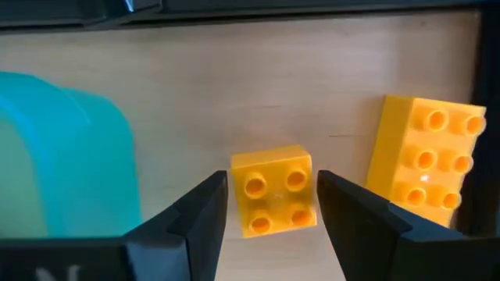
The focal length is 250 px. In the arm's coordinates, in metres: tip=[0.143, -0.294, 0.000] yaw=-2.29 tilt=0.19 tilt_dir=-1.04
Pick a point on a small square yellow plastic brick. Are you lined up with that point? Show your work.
Small square yellow plastic brick: at (271, 172)
Going straight down, the gripper lands at: (273, 183)
Gap right in the picture ≈ -0.002 m
Gap up in the picture ≈ 0.007 m
Picture right, in the arm's axes = (cos(yaw), sin(yaw)) = (cos(-2.29), sin(-2.29)) = (-0.659, -0.752)
Picture up, in the arm's axes = (-sin(yaw), cos(yaw)) = (0.752, -0.659)
Move = gap right × picture right + gap up × picture up = -0.002 × (-0.659, -0.752) + 0.007 × (0.752, -0.659) = (0.007, -0.003) m
Goal = tip + move = (0.143, -0.294) + (0.007, -0.003) = (0.150, -0.297) m
Length of the move = √(0.007² + (-0.003)²) = 0.008 m
Lined up (within 0.02 m)? 0.008 < 0.02, so yes
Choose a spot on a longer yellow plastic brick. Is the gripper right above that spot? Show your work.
Longer yellow plastic brick: at (431, 129)
Going straight down, the gripper lands at: (273, 183)
Gap right in the picture ≈ 0.058 m
Gap up in the picture ≈ 0.024 m
Picture right, in the arm's axes = (cos(yaw), sin(yaw)) = (cos(-2.29), sin(-2.29)) = (-0.659, -0.752)
Picture up, in the arm's axes = (-sin(yaw), cos(yaw)) = (0.752, -0.659)
Move = gap right × picture right + gap up × picture up = 0.058 × (-0.659, -0.752) + 0.024 × (0.752, -0.659) = (-0.020, -0.059) m
Goal = tip + move = (0.143, -0.294) + (-0.020, -0.059) = (0.123, -0.353) m
Length of the move = √((-0.020)² + (-0.059)²) = 0.062 m
Lined up (within 0.02 m)? 0.062 ≥ 0.02, so no
